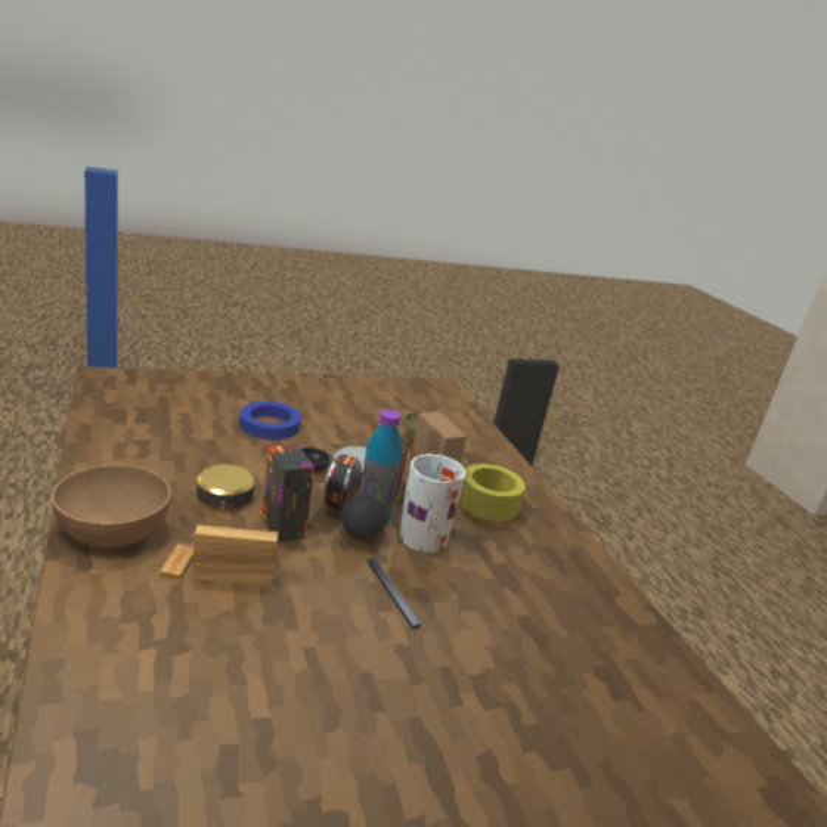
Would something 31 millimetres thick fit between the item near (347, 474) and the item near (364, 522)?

no

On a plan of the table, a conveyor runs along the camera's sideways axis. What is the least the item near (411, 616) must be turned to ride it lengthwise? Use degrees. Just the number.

62

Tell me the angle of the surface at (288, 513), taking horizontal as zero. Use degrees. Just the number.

90

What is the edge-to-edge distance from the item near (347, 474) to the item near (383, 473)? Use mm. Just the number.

11

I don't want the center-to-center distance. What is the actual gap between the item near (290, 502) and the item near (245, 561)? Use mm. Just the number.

74

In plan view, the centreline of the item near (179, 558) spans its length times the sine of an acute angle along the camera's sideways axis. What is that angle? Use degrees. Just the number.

1

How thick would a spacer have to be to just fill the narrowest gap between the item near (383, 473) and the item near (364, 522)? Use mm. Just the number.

7

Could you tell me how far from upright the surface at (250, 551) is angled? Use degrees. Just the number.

0

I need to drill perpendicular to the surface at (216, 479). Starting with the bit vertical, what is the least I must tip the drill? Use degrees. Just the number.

0

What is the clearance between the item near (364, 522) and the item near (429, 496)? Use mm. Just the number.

26

